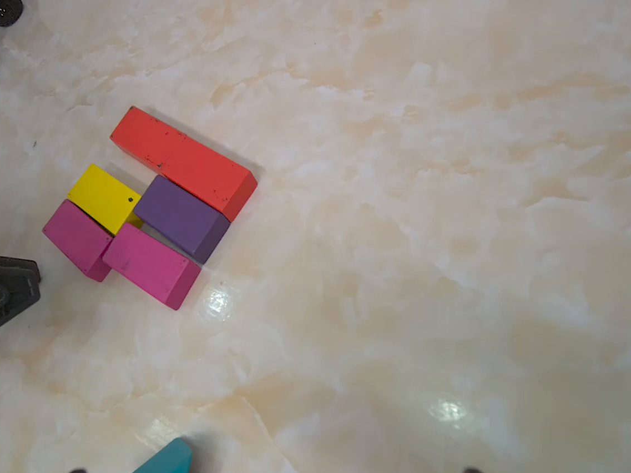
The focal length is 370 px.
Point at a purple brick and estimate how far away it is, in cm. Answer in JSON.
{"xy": [172, 210], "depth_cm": 23.4}
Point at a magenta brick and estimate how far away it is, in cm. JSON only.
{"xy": [139, 257], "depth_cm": 23.1}
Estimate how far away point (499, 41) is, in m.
0.217
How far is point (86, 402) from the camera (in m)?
0.228
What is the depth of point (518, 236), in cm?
18.2
